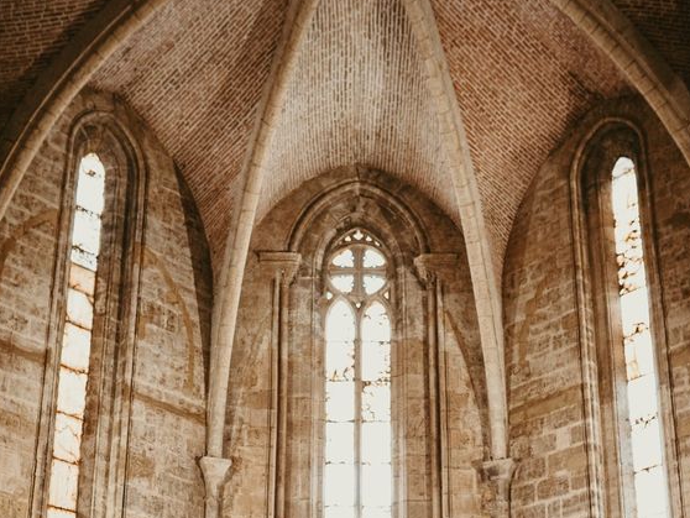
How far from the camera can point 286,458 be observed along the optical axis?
60.3 feet

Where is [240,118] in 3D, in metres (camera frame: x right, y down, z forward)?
(-1.13, -1.52, 18.73)

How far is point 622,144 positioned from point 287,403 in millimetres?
4508

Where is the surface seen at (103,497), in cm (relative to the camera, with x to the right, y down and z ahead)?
(-234, 231, 1685)

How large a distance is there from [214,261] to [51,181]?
89.5 inches

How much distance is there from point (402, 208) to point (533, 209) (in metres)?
1.72

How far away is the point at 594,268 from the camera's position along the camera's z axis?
1802 centimetres

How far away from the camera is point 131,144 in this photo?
1856 centimetres

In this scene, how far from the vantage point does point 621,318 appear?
17697 millimetres

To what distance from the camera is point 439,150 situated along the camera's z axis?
755 inches

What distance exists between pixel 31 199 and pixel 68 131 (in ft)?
3.48

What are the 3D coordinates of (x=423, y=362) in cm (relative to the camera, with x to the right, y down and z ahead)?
(85, 113, 1888)

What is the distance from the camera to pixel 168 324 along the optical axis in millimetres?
18246

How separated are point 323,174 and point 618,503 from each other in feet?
18.0

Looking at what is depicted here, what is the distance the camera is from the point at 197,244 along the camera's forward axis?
62.3 ft

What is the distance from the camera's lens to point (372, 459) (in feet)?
60.9

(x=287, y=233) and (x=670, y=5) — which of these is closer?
(x=670, y=5)

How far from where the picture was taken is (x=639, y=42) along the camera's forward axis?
16.6 metres

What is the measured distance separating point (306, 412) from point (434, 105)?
3574mm
